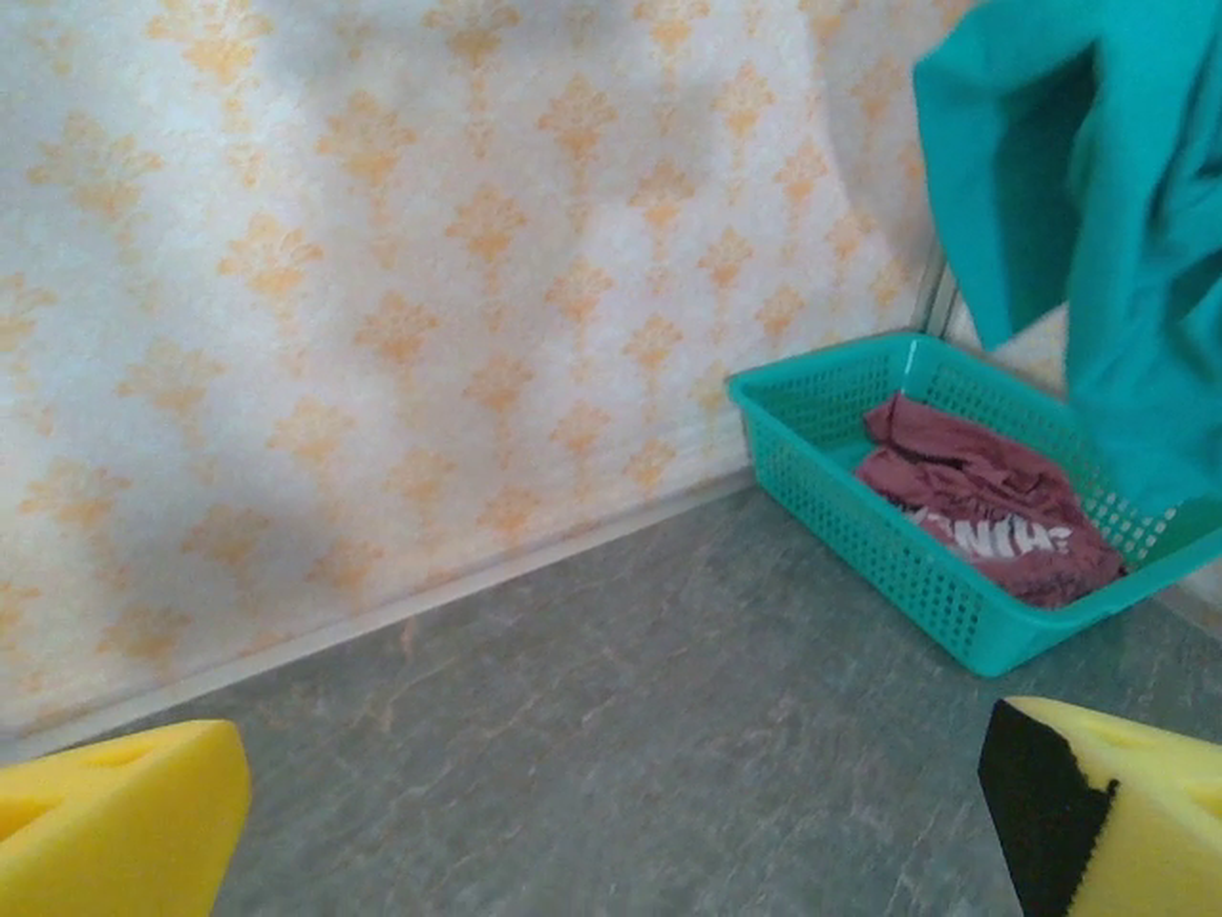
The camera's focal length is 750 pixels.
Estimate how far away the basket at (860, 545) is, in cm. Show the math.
Actual span: about 35.2 cm
Opposite edges: (743, 373), (1130, 605)
Span in pixels = sqrt((1130 - 743)^2 + (605 - 373)^2) = 451 px
Distance = focal length * actual span / span in pixels = 750 * 35.2 / 451 = 58.5 cm
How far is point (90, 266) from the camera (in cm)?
40.9
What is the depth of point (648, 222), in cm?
57.7
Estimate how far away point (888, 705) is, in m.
0.53
